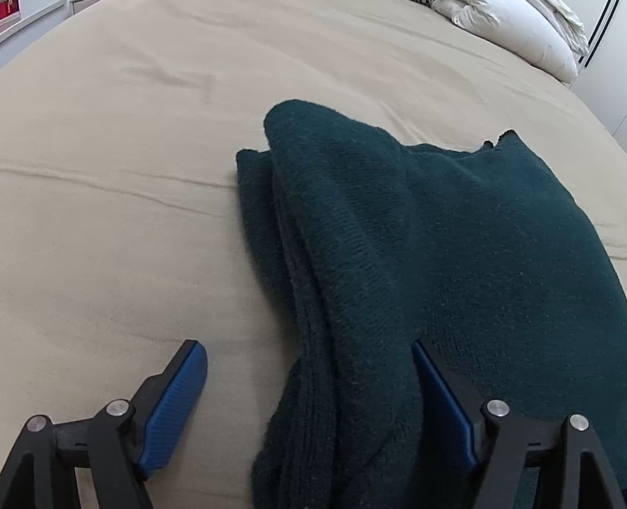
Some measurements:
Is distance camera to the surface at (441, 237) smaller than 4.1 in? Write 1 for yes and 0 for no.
0
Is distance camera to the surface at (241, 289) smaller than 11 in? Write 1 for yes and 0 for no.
1
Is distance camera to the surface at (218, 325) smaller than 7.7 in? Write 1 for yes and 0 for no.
1
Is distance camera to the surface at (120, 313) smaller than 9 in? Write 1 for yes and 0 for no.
1
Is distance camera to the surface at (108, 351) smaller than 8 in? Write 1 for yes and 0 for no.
1
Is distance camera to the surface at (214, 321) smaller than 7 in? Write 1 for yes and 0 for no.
1
